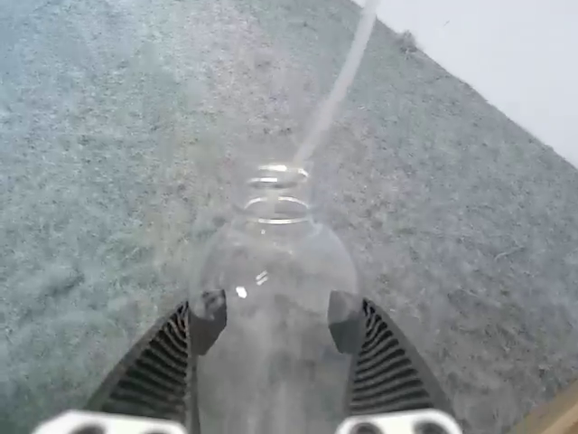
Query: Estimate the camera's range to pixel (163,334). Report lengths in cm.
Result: 10.0
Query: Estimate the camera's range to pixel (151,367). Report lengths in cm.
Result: 8.9
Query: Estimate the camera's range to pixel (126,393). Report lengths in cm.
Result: 8.0
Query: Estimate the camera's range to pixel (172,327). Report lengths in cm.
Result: 10.4
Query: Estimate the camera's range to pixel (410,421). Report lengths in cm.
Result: 7.8
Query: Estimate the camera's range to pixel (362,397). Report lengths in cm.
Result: 8.9
